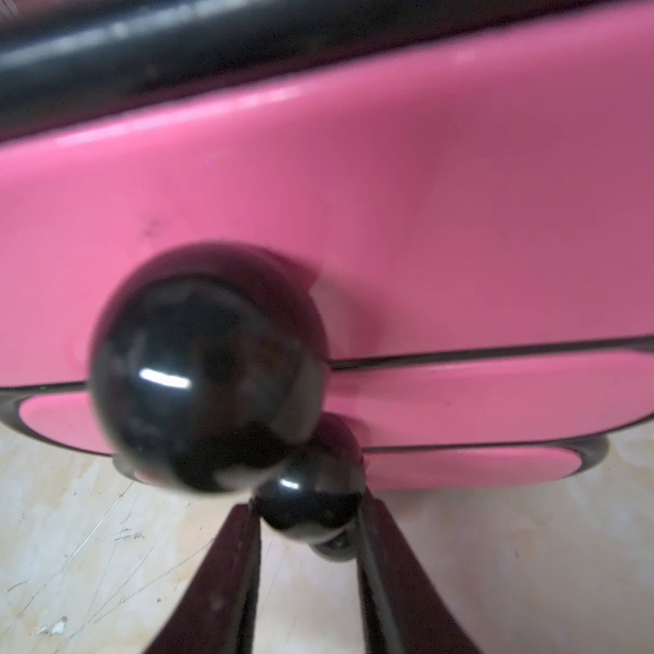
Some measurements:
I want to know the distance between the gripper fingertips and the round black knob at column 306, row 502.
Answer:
Roughly 0.6 in.
